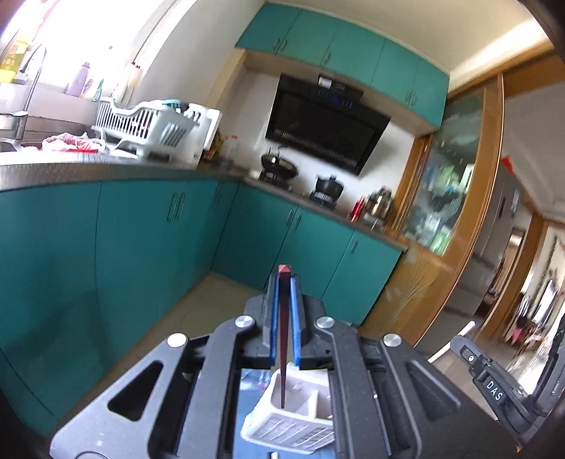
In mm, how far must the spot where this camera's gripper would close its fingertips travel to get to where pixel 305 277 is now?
1457

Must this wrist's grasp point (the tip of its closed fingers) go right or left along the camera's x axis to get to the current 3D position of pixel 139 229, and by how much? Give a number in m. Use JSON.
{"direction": "left", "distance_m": 0.439}

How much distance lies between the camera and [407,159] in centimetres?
181.8

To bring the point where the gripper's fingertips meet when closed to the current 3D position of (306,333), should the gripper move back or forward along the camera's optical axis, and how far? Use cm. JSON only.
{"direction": "back", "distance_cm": 5.5}

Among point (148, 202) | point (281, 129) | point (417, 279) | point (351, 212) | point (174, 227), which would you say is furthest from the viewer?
point (351, 212)

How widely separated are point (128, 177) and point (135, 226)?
0.179 meters

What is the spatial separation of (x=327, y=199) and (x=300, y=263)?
1.748 feet

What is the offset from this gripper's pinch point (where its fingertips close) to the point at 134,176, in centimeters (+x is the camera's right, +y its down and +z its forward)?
(-37.5, -15.6, 31.8)

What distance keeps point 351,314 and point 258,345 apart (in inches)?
68.51

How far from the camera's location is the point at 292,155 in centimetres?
187.2

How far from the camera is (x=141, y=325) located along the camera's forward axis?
2.356ft

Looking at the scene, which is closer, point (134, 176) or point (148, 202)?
point (134, 176)

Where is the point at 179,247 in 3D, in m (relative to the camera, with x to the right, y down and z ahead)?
(-0.467, 0.103, 0.903)

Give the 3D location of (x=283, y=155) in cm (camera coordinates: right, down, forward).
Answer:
(0.7, -61.2, 187.2)

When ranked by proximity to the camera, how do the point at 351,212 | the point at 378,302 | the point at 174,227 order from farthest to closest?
the point at 351,212 > the point at 378,302 > the point at 174,227

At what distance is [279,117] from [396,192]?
4.216ft

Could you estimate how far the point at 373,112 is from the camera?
4.527 ft

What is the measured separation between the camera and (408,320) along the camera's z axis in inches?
42.09

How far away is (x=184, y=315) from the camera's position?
1049 mm

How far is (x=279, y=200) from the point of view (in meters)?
1.449

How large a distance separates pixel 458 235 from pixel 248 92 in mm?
2074

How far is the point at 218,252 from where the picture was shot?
5.087 feet

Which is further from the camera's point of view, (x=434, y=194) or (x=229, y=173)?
(x=434, y=194)

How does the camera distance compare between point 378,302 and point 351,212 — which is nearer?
point 378,302

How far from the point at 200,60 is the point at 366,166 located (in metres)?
1.643

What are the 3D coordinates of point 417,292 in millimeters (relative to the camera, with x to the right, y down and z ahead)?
(838, 421, 1114)

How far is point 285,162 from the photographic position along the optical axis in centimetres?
155.0
